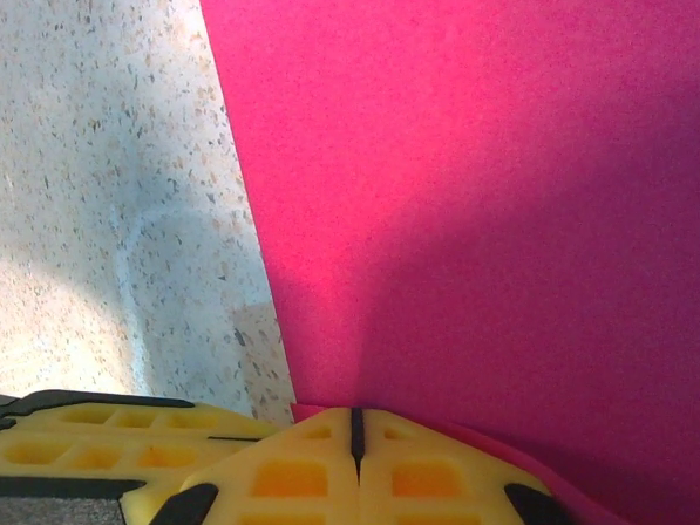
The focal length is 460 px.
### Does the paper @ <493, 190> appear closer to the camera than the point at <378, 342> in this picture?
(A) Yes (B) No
(A) Yes

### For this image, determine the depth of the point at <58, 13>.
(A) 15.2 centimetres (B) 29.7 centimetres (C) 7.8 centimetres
(A) 15.2 centimetres

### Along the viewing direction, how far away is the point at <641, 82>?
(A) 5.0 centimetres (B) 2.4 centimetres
(A) 5.0 centimetres

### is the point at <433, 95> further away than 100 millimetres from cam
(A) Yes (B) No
(B) No

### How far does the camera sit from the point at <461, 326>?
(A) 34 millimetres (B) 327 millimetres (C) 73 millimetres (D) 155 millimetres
(C) 73 millimetres

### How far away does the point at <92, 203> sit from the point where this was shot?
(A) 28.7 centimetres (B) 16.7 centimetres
(B) 16.7 centimetres

